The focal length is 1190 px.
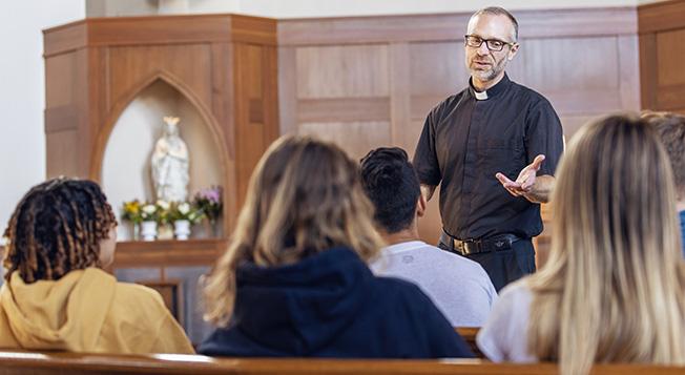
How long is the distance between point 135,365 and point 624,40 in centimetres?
693

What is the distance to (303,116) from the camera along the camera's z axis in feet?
28.6

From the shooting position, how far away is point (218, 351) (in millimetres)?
2324

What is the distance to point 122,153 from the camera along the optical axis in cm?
881

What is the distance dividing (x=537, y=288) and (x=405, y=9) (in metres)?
6.68

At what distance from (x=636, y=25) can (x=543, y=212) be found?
2.52 m

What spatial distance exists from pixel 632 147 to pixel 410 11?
6633mm

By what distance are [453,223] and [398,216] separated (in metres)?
1.21

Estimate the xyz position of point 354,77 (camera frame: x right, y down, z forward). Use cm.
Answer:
(9, -80, 866)

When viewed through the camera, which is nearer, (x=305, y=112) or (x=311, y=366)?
(x=311, y=366)

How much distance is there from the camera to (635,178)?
214 cm

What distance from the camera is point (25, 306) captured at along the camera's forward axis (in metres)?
2.72

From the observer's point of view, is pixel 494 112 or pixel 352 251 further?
pixel 494 112

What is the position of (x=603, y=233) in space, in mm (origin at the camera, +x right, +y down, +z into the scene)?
(468, 83, 2133)

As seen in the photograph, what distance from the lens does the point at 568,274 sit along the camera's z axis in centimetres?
212

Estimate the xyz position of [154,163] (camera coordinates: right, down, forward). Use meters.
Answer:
(-1.37, -0.18, 8.73)

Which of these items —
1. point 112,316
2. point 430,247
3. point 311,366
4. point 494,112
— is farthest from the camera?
point 494,112

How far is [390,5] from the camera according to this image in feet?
28.6

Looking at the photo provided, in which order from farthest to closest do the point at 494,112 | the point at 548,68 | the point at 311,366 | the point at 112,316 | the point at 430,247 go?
the point at 548,68
the point at 494,112
the point at 430,247
the point at 112,316
the point at 311,366

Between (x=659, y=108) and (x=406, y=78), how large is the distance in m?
1.80

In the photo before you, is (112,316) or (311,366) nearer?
(311,366)

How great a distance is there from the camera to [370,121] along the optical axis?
8625 millimetres

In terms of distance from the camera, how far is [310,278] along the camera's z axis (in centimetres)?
218
